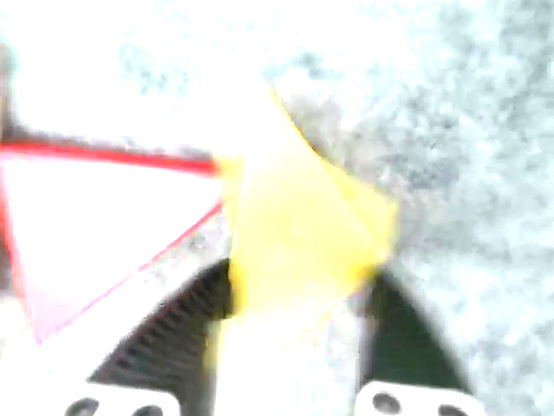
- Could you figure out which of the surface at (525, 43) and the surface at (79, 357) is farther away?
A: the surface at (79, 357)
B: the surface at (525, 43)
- A
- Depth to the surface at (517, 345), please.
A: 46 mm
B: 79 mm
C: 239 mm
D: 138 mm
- D
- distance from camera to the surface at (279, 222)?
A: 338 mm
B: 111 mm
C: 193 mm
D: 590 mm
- B
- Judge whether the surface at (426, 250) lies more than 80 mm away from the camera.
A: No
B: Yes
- B
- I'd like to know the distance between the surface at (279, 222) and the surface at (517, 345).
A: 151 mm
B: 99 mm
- B
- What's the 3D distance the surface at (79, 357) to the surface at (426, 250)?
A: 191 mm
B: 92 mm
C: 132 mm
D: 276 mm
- C
